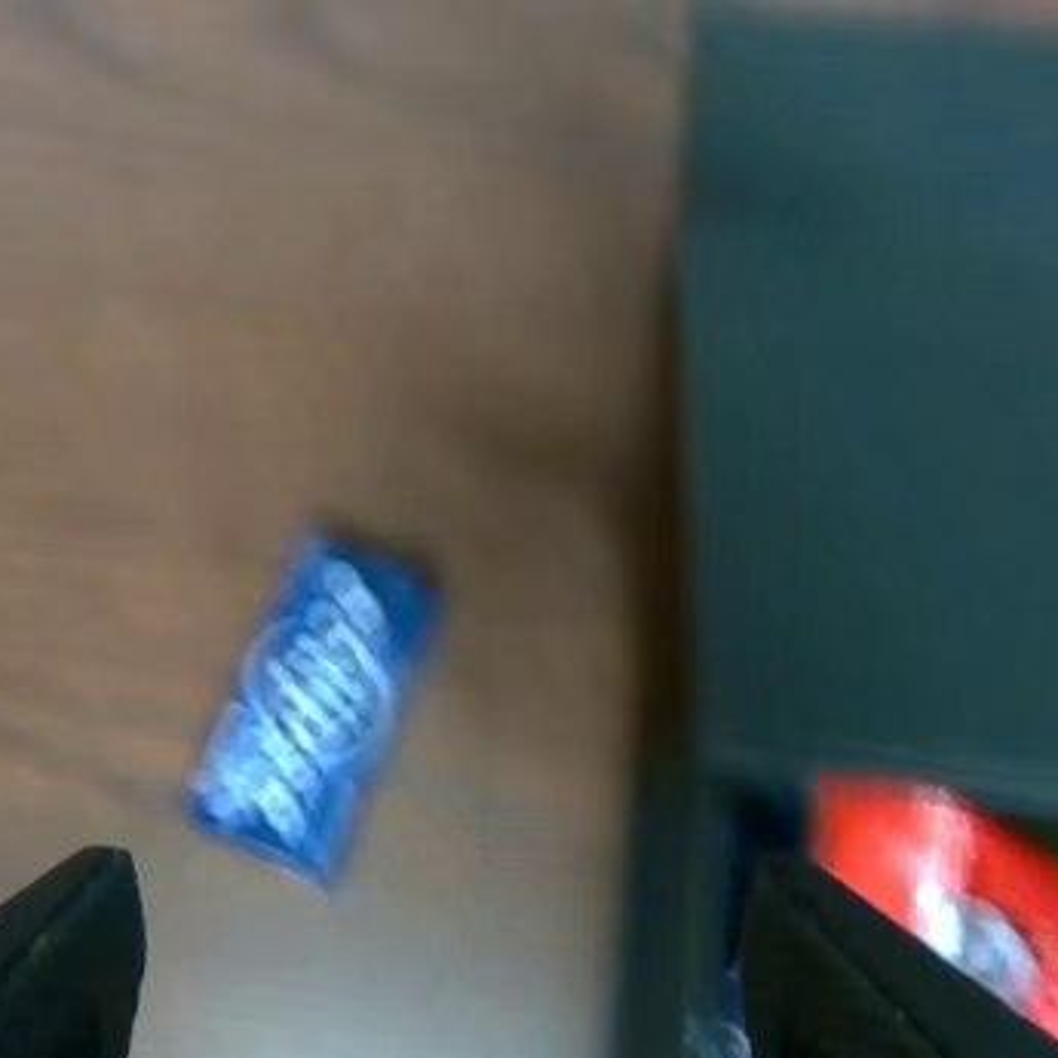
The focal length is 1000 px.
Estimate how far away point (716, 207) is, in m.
0.30
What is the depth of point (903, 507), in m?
0.22
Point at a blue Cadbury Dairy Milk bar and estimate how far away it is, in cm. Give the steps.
Position in the image: (299, 740)
Edges: (255, 852), (380, 552)
Size in the image = sqrt((380 - 255)^2 + (852 - 552)^2) = 325 px
True size: about 7.9 cm
Distance = focal length * true size / size in the image = 1000 * 7.9 / 325 = 24.3 cm
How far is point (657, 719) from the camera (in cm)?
26.3
